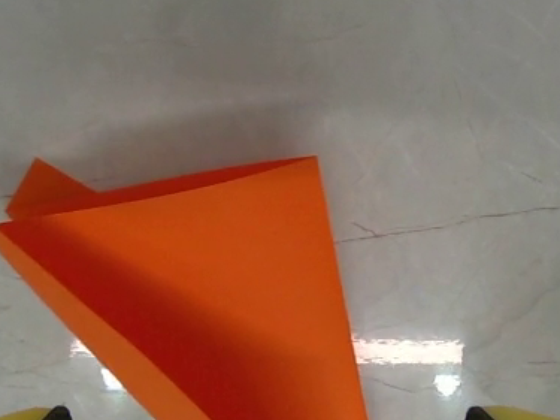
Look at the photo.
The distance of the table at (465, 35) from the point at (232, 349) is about 0.099 m.
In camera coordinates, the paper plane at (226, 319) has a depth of 0.150 m.
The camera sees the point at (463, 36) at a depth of 0.148 m.
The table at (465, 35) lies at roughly 0.147 m from the camera.
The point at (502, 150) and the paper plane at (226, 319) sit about 0.085 m from each other.
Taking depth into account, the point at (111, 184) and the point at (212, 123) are 0.031 m apart.
